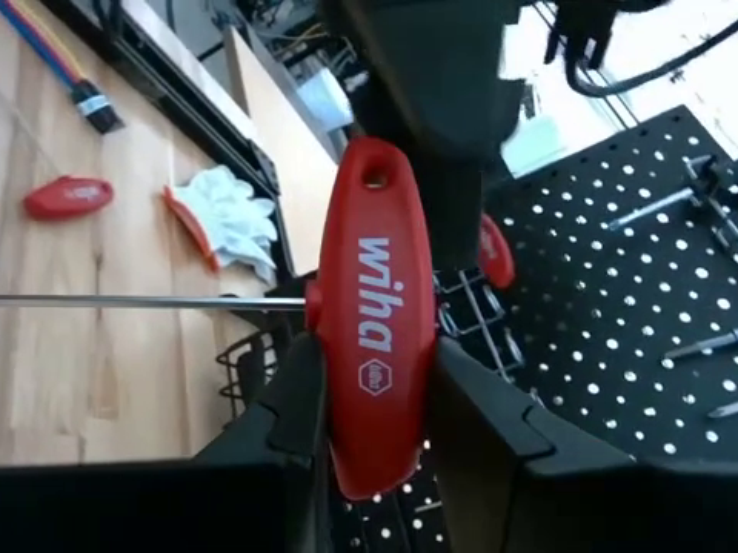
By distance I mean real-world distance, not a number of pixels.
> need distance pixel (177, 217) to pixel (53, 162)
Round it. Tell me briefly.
13 cm or so.
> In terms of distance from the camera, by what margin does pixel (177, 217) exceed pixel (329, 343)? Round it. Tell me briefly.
Around 35 cm, I think.
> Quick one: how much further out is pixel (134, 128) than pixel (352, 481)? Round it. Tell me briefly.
34 cm, approximately.
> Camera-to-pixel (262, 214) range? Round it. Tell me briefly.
57 cm.
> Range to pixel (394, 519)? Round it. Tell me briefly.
It's roughly 37 cm from the lens.
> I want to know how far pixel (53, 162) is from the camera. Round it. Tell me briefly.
32 cm, roughly.
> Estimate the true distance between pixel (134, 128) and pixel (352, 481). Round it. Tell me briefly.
approx 44 cm
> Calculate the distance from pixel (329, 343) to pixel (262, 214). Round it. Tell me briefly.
I'd say 50 cm.
